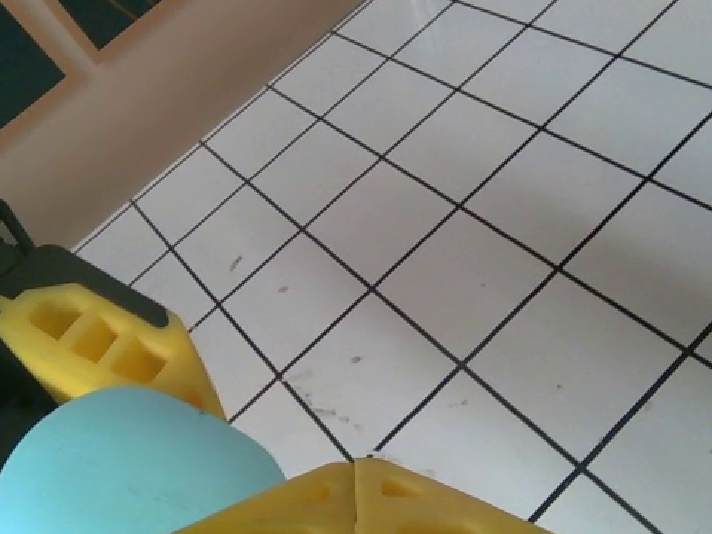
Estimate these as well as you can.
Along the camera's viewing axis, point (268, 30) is 72.0 cm out.
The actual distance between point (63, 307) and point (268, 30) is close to 65.7 cm.
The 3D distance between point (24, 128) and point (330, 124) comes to 31.9 cm.
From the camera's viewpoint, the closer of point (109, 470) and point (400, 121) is point (109, 470).
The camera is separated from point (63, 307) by 13.7 cm.
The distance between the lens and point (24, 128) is 60.2 cm.
